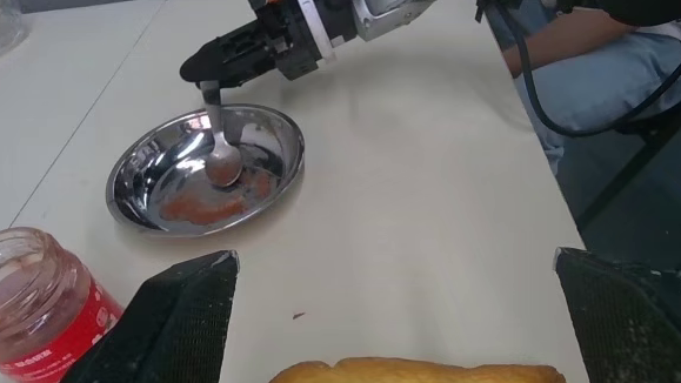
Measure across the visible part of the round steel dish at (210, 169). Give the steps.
Actual span ~ 13.8 cm
Edges: (107, 204), (302, 139)
Apparent span = sqrt((302 - 107)**2 + (204 - 139)**2) = 206 px
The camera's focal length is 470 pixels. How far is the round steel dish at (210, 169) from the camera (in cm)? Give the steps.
Depth = focal length * actual span / apparent span = 470 * 13.8 / 206 = 31.5 cm
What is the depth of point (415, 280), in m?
0.260
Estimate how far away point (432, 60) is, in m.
0.418
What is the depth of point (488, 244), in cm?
27.0
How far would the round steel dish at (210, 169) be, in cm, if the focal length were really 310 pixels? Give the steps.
Depth = focal length * actual span / apparent span = 310 * 13.8 / 206 = 20.8 cm
